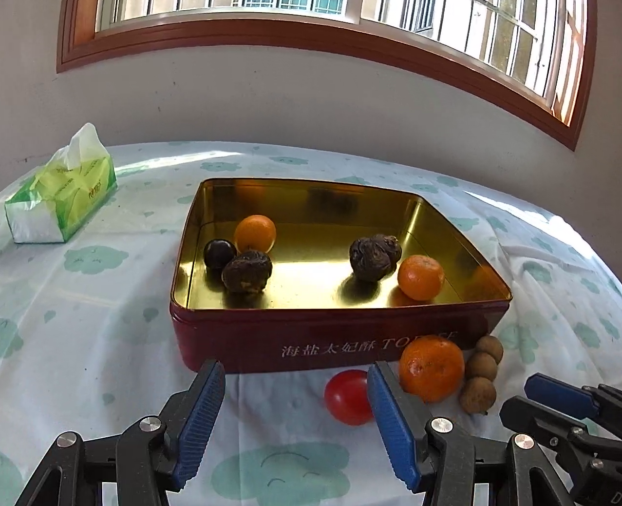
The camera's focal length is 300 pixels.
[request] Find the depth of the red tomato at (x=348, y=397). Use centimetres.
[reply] Around 13.5 cm.
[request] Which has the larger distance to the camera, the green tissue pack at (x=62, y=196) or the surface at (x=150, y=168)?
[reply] The surface at (x=150, y=168) is further.
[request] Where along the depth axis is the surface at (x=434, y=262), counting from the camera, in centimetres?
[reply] Its depth is about 23.9 cm.
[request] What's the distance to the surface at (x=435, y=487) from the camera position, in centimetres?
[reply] Roughly 4.9 cm from the viewpoint.
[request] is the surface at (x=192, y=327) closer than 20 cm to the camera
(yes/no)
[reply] yes
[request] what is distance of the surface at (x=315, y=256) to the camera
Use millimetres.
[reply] I'd estimate 273 mm.
